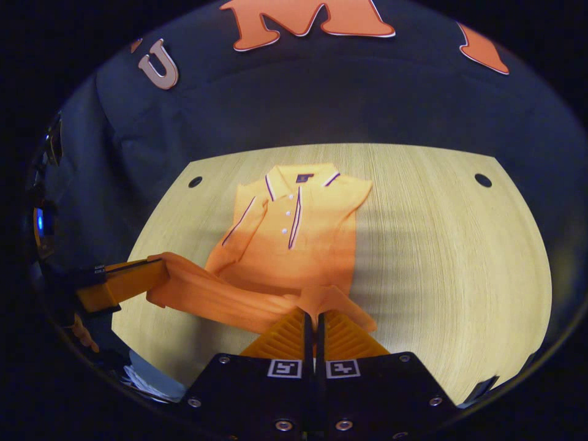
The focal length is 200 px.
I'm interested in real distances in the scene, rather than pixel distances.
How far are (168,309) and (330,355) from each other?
394 millimetres

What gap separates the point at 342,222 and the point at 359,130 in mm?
319

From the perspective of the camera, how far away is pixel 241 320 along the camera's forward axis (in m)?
0.15

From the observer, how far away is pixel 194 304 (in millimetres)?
161

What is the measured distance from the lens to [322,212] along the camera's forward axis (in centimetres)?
36.7

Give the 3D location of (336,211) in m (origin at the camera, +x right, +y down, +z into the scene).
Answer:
(0.079, -0.019, 0.359)

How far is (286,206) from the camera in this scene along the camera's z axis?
40.4 cm

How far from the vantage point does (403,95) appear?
31.6 centimetres

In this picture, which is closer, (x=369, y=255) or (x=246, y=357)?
(x=246, y=357)

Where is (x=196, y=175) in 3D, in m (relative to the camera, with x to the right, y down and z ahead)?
(-0.347, -0.181, 0.624)

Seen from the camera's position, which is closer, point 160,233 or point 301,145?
point 160,233

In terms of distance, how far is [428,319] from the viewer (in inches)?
7.92

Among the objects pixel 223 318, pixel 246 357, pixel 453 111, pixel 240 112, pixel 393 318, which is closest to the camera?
pixel 246 357

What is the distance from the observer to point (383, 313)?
231 mm

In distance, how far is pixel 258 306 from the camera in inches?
5.89

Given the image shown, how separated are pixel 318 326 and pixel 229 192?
45.8 centimetres

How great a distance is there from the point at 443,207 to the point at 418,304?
22.9 cm

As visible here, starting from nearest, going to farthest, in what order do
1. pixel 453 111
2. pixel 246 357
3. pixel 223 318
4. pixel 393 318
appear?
pixel 246 357, pixel 223 318, pixel 393 318, pixel 453 111

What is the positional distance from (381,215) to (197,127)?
618mm

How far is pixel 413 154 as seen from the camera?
437 mm

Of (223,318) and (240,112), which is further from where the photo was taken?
(240,112)

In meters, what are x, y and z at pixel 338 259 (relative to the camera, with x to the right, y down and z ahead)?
(0.070, 0.070, 0.299)

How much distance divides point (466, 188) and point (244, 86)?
2.028 ft
